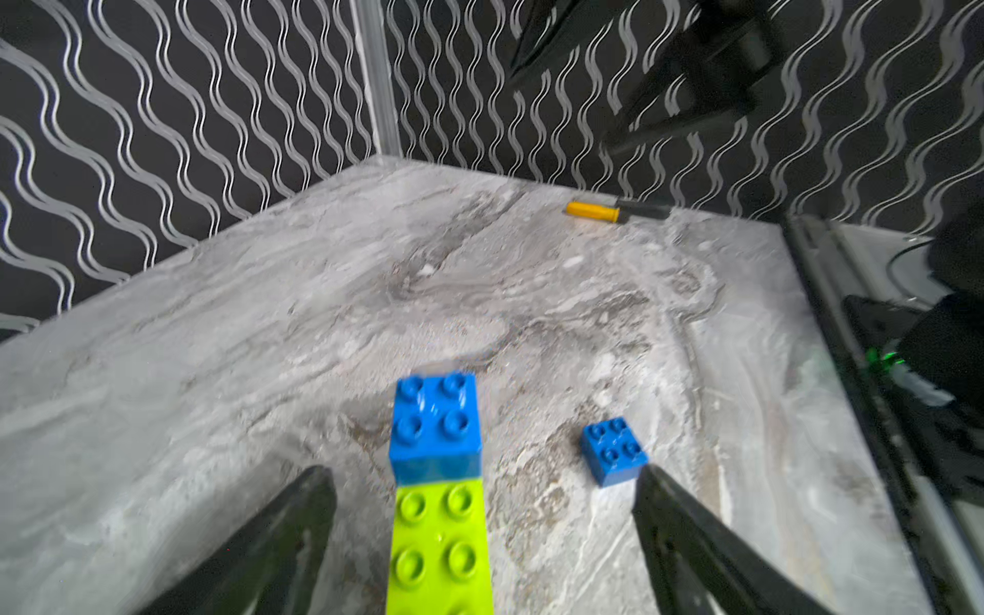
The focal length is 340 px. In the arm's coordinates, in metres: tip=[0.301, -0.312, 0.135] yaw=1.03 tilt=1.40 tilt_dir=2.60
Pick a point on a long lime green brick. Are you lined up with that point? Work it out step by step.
Long lime green brick: at (438, 558)
Spot straight below the gripper: (485, 521)
Offset right in the image ≈ -0.015 m
Offset up in the image ≈ -0.009 m
Image right, in the arm's axes = (cos(yaw), sin(yaw)) = (cos(1.03), sin(1.03)) = (0.515, 0.857)
Image up, in the arm's axes = (-sin(yaw), cos(yaw)) = (-0.857, 0.515)
Move = offset right × image right + offset up × image up = -0.015 × (0.515, 0.857) + (-0.009) × (-0.857, 0.515) = (0.000, -0.017) m
Goal = tip + move = (0.301, -0.312) + (0.000, -0.017) = (0.301, -0.329) m
Length of the move = √(0.000² + (-0.017)²) = 0.017 m
Lined up (within 0.02 m)? 0.017 < 0.02, so yes
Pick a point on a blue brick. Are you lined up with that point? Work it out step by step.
Blue brick: at (435, 441)
Spot straight below the gripper: (485, 521)
Offset right in the image ≈ -0.017 m
Offset up in the image ≈ 0.017 m
Image right, in the arm's axes = (cos(yaw), sin(yaw)) = (cos(1.03), sin(1.03)) = (0.515, 0.857)
Image up, in the arm's axes = (-sin(yaw), cos(yaw)) = (-0.857, 0.515)
Move = offset right × image right + offset up × image up = -0.017 × (0.515, 0.857) + 0.017 × (-0.857, 0.515) = (-0.023, -0.006) m
Goal = tip + move = (0.301, -0.312) + (-0.023, -0.006) = (0.278, -0.318) m
Length of the move = √((-0.023)² + (-0.006)²) = 0.024 m
Lined up (within 0.02 m)? 0.024 ≥ 0.02, so no
